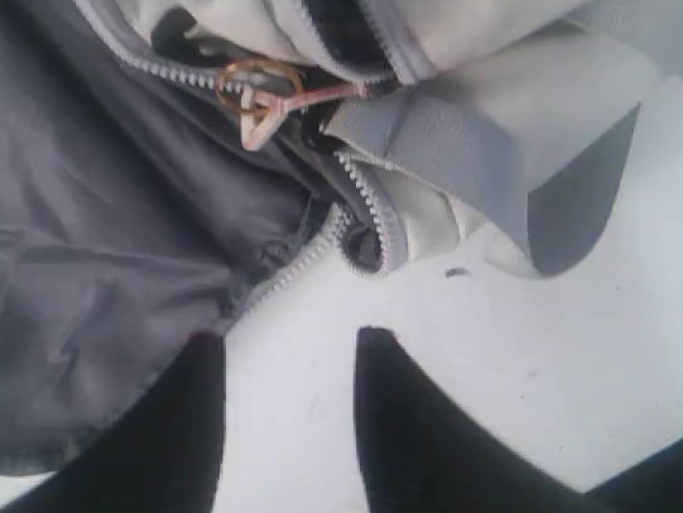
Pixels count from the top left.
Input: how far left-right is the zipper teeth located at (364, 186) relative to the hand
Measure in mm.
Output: right 26 millimeters
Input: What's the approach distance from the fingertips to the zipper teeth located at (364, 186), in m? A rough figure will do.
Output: 0.09 meters
